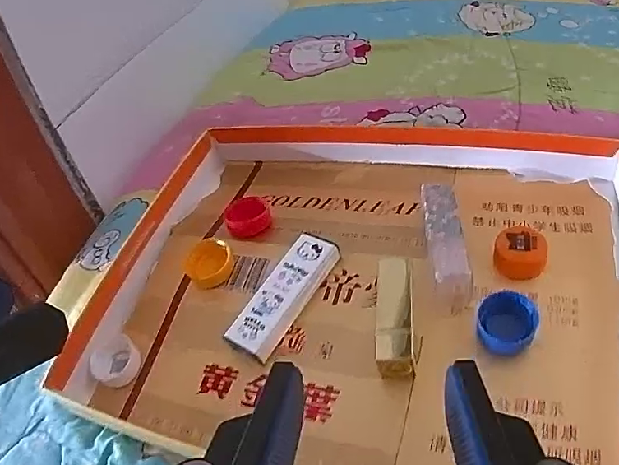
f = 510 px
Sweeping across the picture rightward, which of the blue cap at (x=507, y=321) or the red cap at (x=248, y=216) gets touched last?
The blue cap.
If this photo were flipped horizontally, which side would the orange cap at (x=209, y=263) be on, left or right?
Right.
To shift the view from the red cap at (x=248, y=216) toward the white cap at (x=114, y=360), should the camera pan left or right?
Left.
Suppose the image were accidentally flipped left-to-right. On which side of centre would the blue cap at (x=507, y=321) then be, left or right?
Left.
